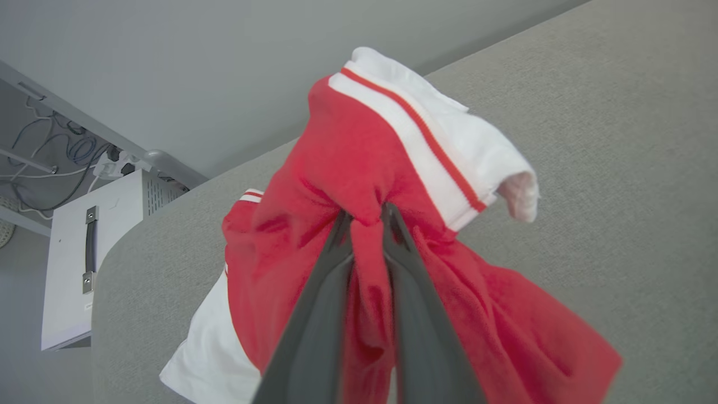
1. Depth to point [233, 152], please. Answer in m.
0.629 m.
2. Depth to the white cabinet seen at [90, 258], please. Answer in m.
0.567 m.
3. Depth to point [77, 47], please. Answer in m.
0.343 m.
